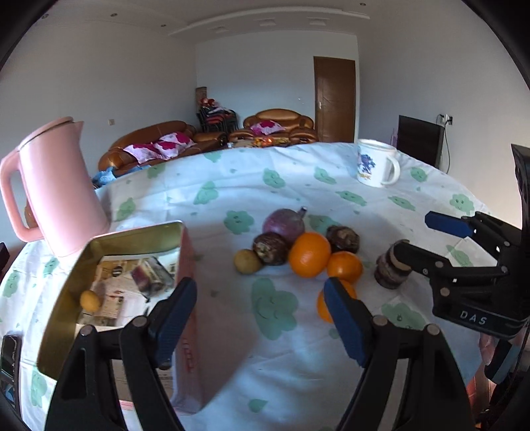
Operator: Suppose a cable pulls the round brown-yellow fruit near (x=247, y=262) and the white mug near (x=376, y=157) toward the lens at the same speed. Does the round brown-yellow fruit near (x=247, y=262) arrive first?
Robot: Yes
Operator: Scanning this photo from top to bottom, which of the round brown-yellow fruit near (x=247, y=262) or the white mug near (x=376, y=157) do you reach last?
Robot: The round brown-yellow fruit
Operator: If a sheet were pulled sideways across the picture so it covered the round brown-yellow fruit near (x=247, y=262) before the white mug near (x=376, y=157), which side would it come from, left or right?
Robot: Left
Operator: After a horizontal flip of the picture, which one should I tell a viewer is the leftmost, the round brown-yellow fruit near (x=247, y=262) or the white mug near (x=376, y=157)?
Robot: The white mug
